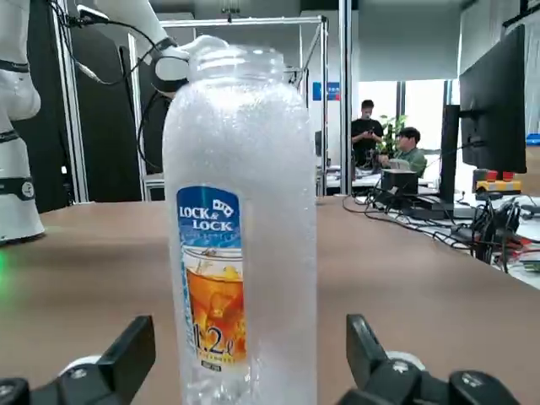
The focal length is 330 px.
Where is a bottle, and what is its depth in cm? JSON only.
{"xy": [239, 153], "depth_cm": 15.7}
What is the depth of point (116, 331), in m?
0.361
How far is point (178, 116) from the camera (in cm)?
16.5
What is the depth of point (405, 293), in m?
0.439
